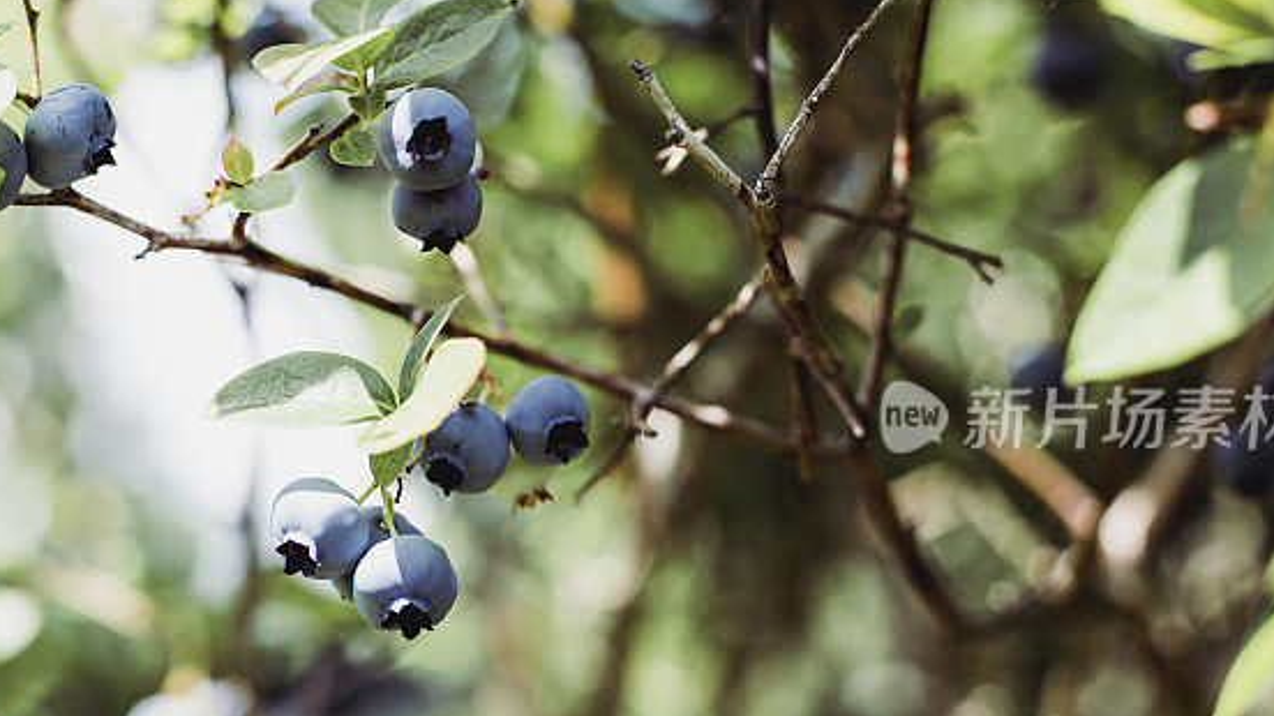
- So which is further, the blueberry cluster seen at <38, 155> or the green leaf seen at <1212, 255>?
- The blueberry cluster
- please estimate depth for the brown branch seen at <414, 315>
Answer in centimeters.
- 26.2 centimeters
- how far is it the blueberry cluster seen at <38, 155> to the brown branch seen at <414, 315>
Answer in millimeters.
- 60 millimeters
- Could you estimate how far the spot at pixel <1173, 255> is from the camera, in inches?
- 7.2 inches
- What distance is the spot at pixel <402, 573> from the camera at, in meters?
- 0.226 meters
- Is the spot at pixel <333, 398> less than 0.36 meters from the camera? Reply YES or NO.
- YES
